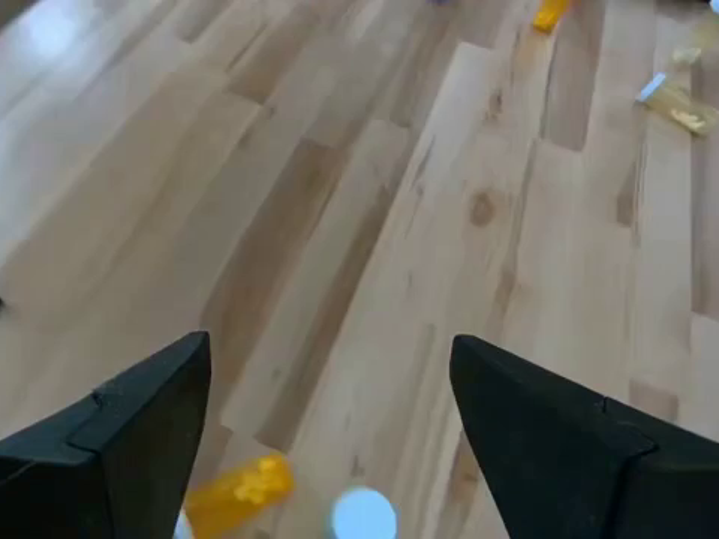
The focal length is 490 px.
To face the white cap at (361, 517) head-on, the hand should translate 17 mm to the right and 112 mm down.
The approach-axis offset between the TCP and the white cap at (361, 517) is 61 mm.
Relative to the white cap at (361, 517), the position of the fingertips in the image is higher.
